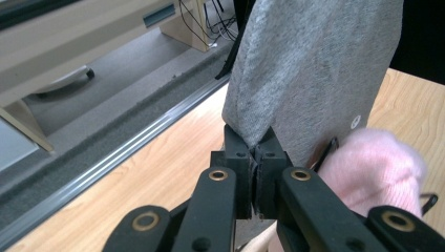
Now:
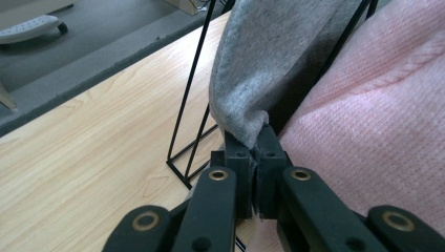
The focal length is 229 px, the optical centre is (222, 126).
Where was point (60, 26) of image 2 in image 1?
[88, 73]
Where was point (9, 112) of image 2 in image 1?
[48, 155]
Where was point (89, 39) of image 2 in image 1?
[113, 82]
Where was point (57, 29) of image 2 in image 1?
[85, 76]
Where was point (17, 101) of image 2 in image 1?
[54, 144]
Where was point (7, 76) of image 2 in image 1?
[45, 121]
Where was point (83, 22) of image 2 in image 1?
[107, 66]
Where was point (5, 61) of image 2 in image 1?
[43, 108]
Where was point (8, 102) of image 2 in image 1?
[47, 145]
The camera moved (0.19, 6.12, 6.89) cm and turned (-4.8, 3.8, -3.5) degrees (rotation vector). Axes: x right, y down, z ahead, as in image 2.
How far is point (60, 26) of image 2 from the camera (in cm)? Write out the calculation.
In image 1: (88, 73)
Lens distortion: small
With the camera's turn undone = (88, 73) rotated by (4.8, -3.8, 3.5) degrees = (67, 40)
Disparity in y = 40 − 26 = 14 px
Pixels from centre = 40 − 126 = -86 px
Depth = (focal length × move down − pixels from centre × move ahead) ÷ disparity = (229 × 6.12 − (-86) × 6.89) ÷ 14 = (1401.48 − (-592.54)) ÷ 14 = 1994.02 ÷ 14 = 142.4 cm
